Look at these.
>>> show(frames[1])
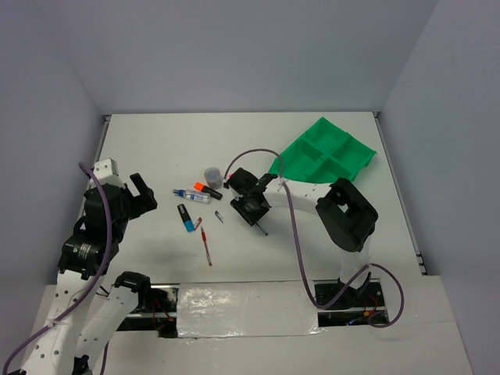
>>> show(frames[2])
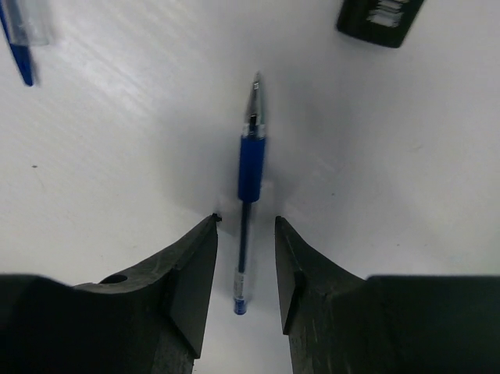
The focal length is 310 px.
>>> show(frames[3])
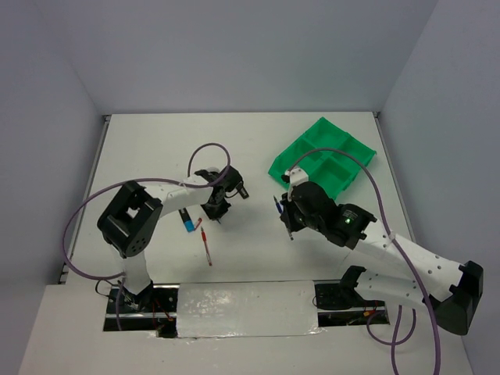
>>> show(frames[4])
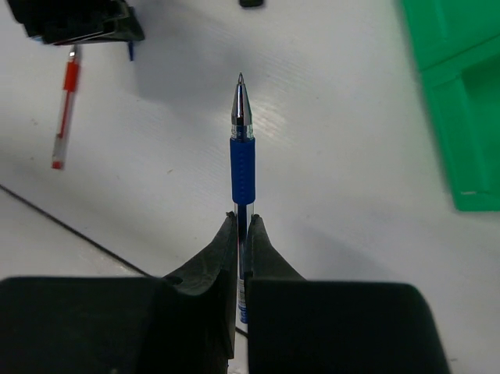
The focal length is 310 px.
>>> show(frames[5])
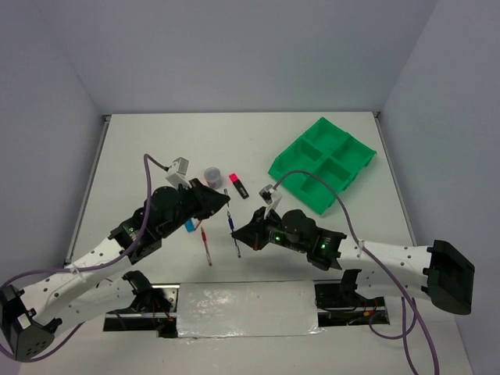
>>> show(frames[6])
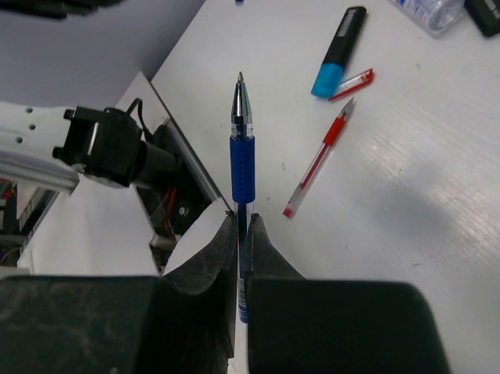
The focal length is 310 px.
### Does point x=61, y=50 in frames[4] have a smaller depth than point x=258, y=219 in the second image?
No

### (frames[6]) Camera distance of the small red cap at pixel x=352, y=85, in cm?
31.2

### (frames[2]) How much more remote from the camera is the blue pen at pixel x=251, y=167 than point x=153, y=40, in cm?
2.3

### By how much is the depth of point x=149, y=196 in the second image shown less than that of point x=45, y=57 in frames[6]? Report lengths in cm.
40.2

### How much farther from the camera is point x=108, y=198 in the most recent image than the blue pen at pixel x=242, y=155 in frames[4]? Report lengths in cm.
45.0

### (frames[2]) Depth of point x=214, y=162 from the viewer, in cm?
13.3

